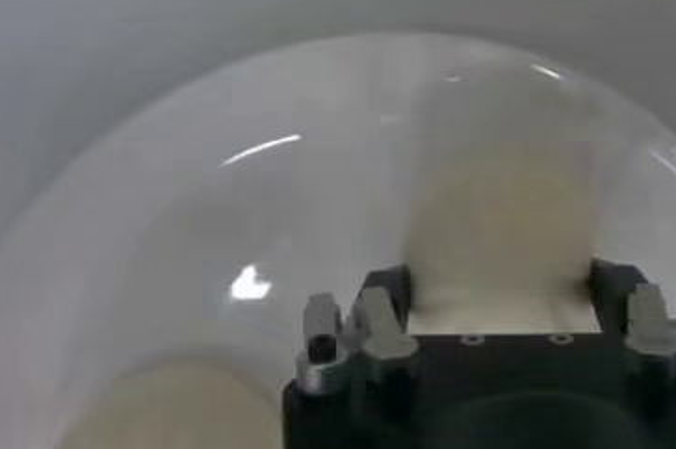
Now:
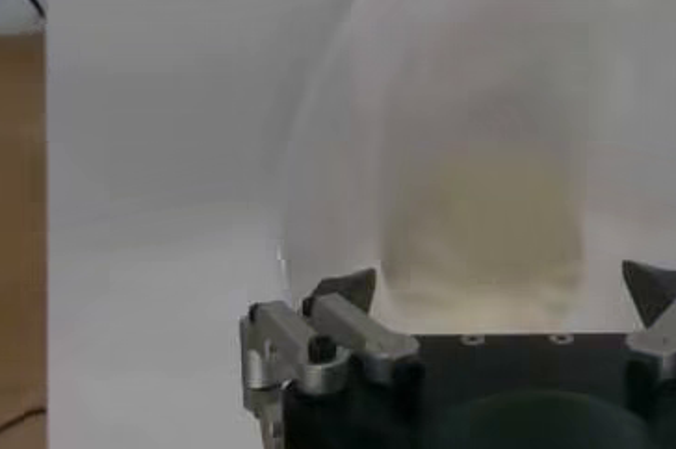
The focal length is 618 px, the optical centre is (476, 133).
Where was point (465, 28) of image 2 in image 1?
[178, 230]
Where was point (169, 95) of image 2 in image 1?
out of view
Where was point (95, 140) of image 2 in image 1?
out of view
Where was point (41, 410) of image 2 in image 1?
out of view
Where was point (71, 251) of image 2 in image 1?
out of view
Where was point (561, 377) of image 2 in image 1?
on the gripper
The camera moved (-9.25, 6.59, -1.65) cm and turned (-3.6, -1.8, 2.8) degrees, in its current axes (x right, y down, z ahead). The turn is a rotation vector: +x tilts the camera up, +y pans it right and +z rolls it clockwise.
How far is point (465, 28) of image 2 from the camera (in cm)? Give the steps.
Same point in image 1: (178, 230)
Lens distortion: small
With the camera's turn undone = (178, 230) rotated by (3.6, 1.8, -2.8) degrees = (208, 203)
Shift in x = 208 - 465 = -257 px
Pixels from centre = 208 - 476 = -268 px
Depth = (focal length * move right - pixels from centre * move ahead) / shift = (618 * (-9.25) - (-268) * (-1.65)) / (-257) = (-5716.5 - 442.2) / (-257) = -6158.7 / (-257) = 24.0 cm
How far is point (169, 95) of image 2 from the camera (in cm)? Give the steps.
Same point in image 1: out of view, so can't triangulate
Estimated depth ≈ 23.9 cm
